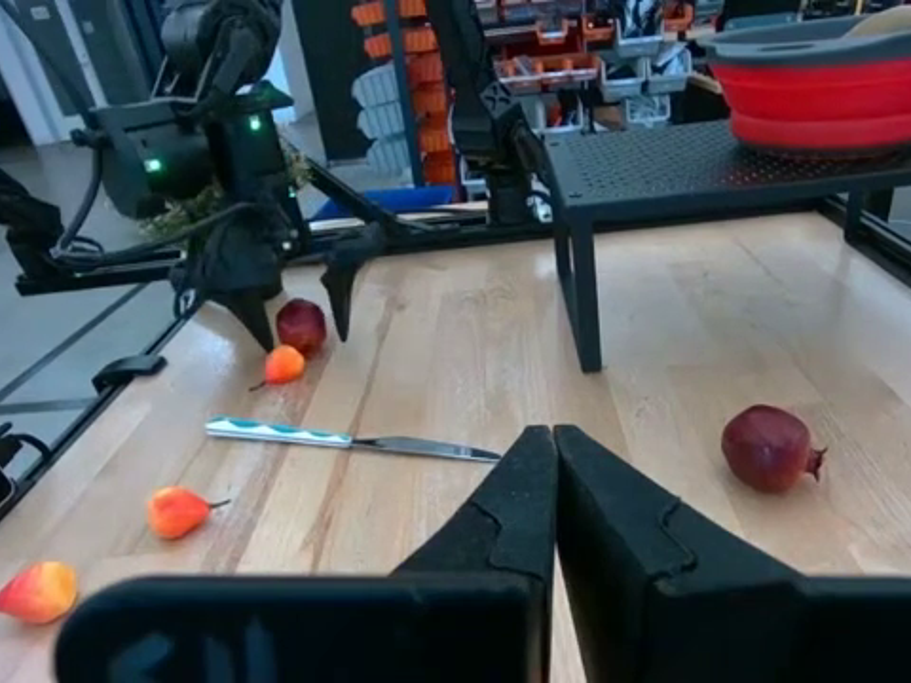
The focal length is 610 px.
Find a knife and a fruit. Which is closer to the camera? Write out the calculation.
Knife: pixel (230, 427), depth ≈ 45.3 cm
Fruit: pixel (179, 511), depth ≈ 36.5 cm
Comparison: 36.5 < 45.3
Answer: fruit
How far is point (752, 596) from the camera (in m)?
0.04
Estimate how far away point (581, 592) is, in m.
0.08
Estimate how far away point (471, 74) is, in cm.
64.0
